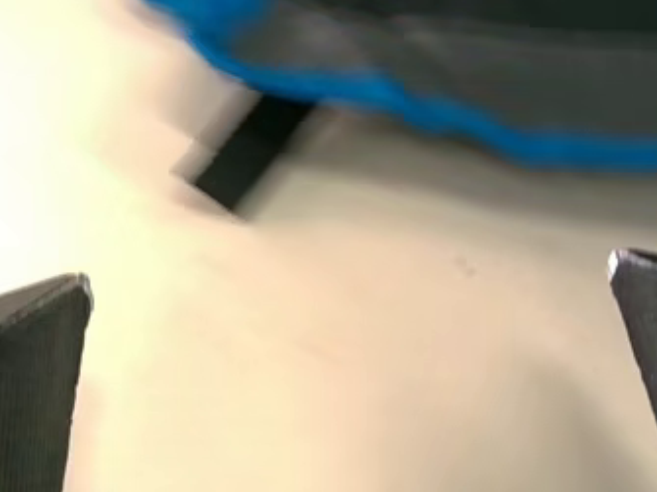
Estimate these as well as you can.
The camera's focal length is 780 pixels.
Query: What's the depth of pixel x=418, y=112 in this frame? Give it in cm. No need to be exact. Tell me briefly.
Result: 16 centimeters or so.
Query: What's the range from the camera to pixel x=69, y=308? Give it in cm. No need to be exact. Tell me briefly.
Result: Around 9 centimeters.
Query: What depth does the camera see pixel x=314, y=114 at? Give it in cm. No need to be exact. Tell me briefly.
Result: 19 centimeters.
